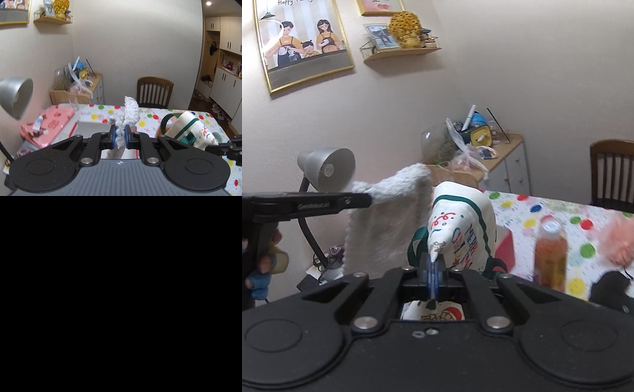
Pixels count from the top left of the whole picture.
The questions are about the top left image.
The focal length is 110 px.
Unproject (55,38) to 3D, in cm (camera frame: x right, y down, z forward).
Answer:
(-56.9, -55.3, 77.8)

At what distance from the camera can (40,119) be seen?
1.952 feet

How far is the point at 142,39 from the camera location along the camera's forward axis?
110.8 centimetres

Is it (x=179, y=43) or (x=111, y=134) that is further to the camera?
(x=179, y=43)

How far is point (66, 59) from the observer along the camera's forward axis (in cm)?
105.1

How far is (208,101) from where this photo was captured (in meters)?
2.233

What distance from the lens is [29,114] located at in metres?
0.567

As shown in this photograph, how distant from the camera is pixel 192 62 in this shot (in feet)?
3.835

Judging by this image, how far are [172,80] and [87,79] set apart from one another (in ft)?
3.379

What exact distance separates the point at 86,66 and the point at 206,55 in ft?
10.045

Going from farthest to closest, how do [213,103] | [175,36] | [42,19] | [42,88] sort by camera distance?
[213,103]
[175,36]
[42,88]
[42,19]

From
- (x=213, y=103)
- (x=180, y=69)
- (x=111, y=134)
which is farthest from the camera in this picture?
(x=213, y=103)

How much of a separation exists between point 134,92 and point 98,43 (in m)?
0.735

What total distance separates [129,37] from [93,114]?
3.009ft

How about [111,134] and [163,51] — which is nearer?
[111,134]

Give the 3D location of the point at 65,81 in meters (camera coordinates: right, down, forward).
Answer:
(-0.467, -0.161, 0.884)

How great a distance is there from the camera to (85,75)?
43.55 inches

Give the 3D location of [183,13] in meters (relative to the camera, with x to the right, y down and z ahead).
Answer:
(0.754, -1.030, 0.877)

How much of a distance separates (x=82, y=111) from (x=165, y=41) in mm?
1131

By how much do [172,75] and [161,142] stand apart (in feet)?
4.587

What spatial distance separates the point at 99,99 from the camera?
121.9 centimetres

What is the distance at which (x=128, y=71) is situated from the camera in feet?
4.259

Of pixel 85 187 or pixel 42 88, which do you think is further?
pixel 42 88
